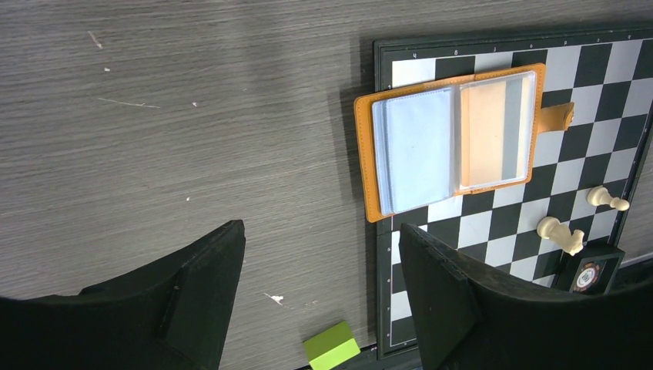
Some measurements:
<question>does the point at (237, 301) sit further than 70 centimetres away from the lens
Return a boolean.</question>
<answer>false</answer>
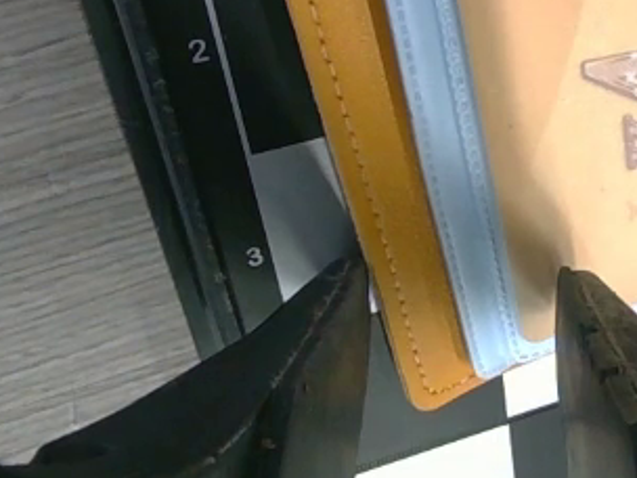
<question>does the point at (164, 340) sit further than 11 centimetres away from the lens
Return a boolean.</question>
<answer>true</answer>
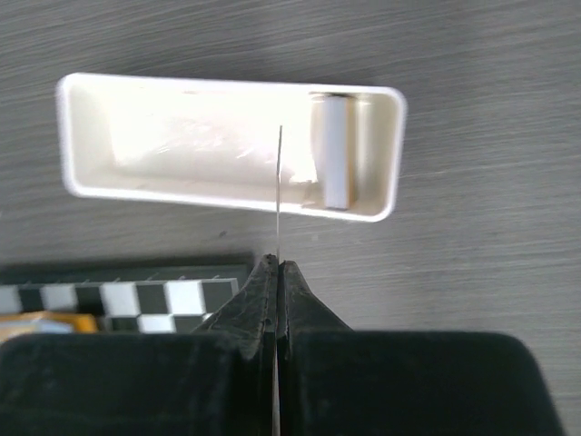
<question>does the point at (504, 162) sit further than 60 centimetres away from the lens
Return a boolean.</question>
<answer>false</answer>
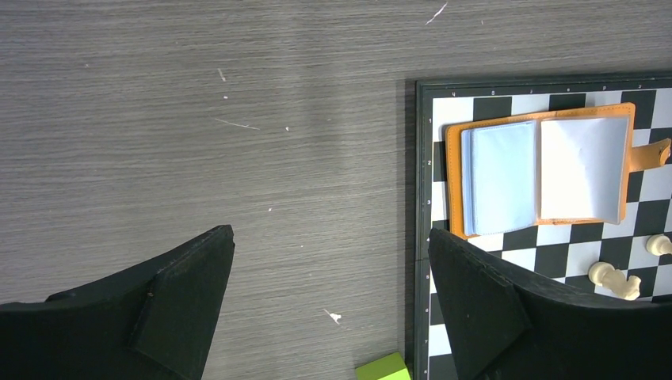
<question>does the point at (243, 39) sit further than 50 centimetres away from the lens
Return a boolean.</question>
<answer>false</answer>
